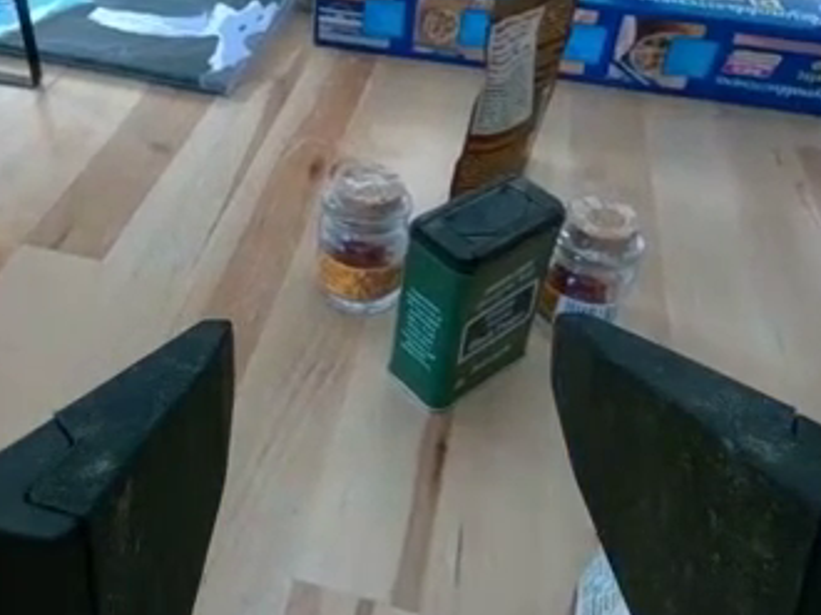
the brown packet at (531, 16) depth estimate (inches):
15.1
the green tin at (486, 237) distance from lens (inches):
11.3
